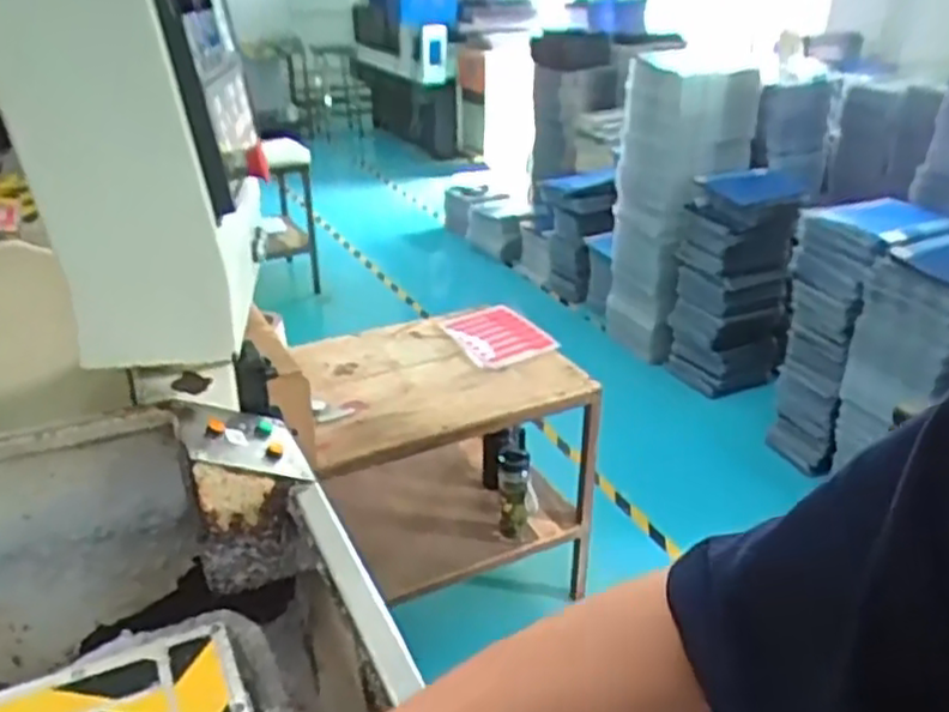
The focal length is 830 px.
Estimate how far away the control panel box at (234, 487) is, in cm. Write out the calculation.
Opposite edges: (203, 405), (236, 592)
Actual span ≈ 20.4 cm
Apparent span = sqrt((236 - 203)^2 + (592 - 405)^2) = 190 px
Depth = focal length * actual span / apparent span = 830 * 20.4 / 190 = 89.1 cm
